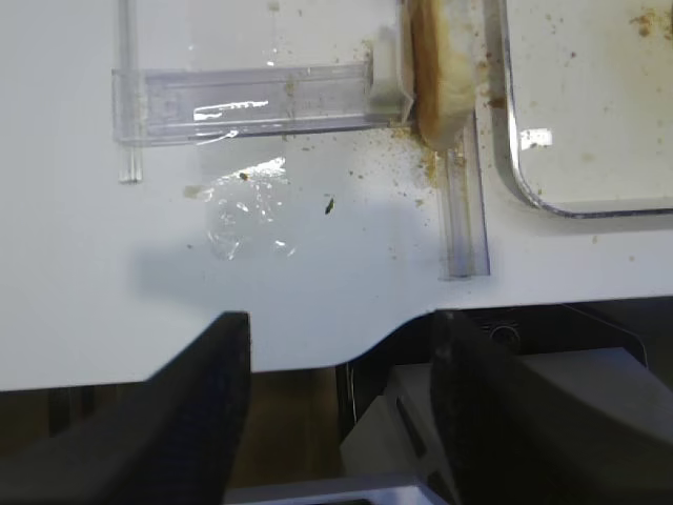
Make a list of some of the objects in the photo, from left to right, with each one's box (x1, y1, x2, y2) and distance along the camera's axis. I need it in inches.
clear plastic holder: [114, 62, 403, 146], 10.8 in
clear plastic holder: [114, 0, 143, 184], 10.8 in
bread slice: [410, 0, 475, 152], 7.6 in
clear plastic holder: [436, 115, 490, 280], 10.7 in

